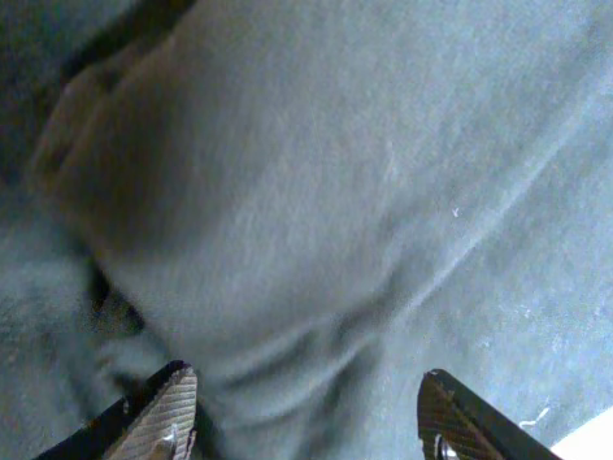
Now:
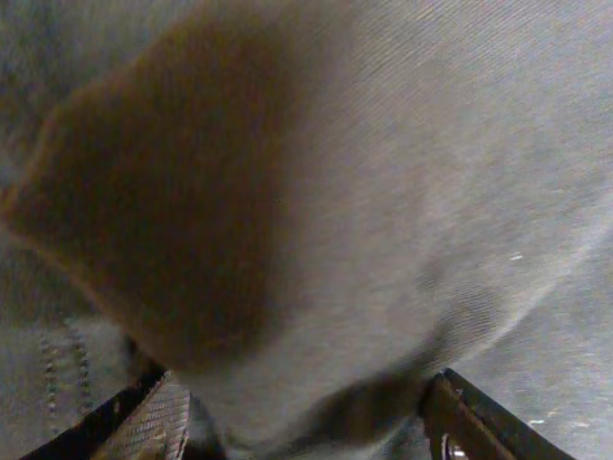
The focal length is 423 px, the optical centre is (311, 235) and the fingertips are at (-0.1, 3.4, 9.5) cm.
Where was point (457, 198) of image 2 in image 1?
[412, 159]
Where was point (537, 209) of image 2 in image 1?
[474, 171]
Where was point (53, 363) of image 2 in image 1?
[9, 317]
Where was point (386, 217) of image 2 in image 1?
[355, 175]
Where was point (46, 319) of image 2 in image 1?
out of view
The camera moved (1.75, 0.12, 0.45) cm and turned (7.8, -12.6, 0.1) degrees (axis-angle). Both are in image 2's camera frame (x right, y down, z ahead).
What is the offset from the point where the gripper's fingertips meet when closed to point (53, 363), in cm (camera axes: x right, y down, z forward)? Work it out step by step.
In image 1: (9, 317)
Lens distortion: small
Corrected for the turn = (9, 317) rotated by (-7.8, 12.6, -0.1) degrees = (125, 366)
Parallax in x = 125 - 53 = 72 px
Pixels from centre = 125 - 311 = -186 px
Depth = (focal length * move right - pixels from centre * move ahead) / parallax = (423 * 1.75 - (-186) * 0.45) / 72 = (740.25 - (-83.7)) / 72 = 823.95 / 72 = 11.4 cm
Right of the camera = (x - centre x) * depth / focal length = (53 - 311) * 11.4 / 423 = -7.0 cm
Down from the camera = (y - centre y) * depth / focal length = (363 - 235) * 11.4 / 423 = 3.4 cm
Offset = (right, down, depth) - fingertips = (-7.0, 3.4, 11.4) - (-0.1, 3.4, 9.5) = (-6.9, 0.0, 1.9) cm
Would closing now pinch that exact spot? no
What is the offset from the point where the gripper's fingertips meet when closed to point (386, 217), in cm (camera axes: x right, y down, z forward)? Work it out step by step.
In image 1: (355, 175)
Lens distortion: small
Corrected for the turn = (355, 175) rotated by (-7.8, 12.6, -0.1) degrees = (452, 232)
Parallax in x = 452 - 386 = 66 px
Pixels from centre = 452 - 311 = 141 px
Depth = (focal length * move right - pixels from centre * move ahead) / parallax = (423 * 1.75 - 141 * 0.45) / 66 = (740.25 - 63.45) / 66 = 676.8 / 66 = 10.3 cm
Right of the camera = (x - centre x) * depth / focal length = (386 - 311) * 10.3 / 423 = 1.8 cm
Down from the camera = (y - centre y) * depth / focal length = (217 - 235) * 10.3 / 423 = -0.4 cm
Offset = (right, down, depth) - fingertips = (1.8, -0.4, 10.3) - (-0.1, 3.4, 9.5) = (1.9, -3.8, 0.8) cm
Would closing now pinch that exact spot? no
